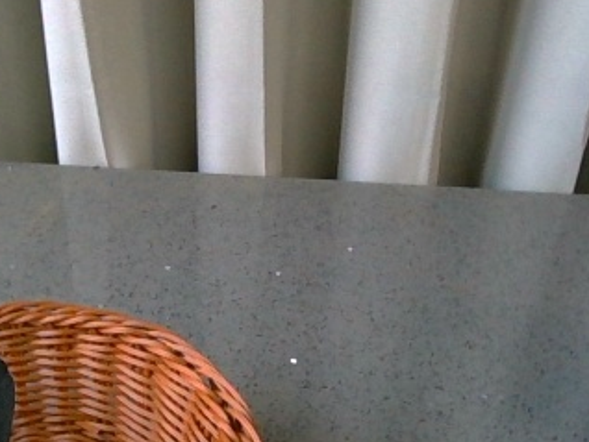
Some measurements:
Ranking the spot at <76, 356> and the spot at <293, 141> by depth, the farther comes out as the spot at <293, 141>.
Of the spot at <586, 270> and the spot at <295, 111>, nearest the camera position is the spot at <586, 270>.
Seen from the camera, the spot at <343, 283> lies at a depth of 55 centimeters.
In the real scene, the spot at <562, 113> and the spot at <343, 283> are separated by 25 centimeters, point to point.
Measured from the camera, the spot at <493, 135> is 69 centimeters away.
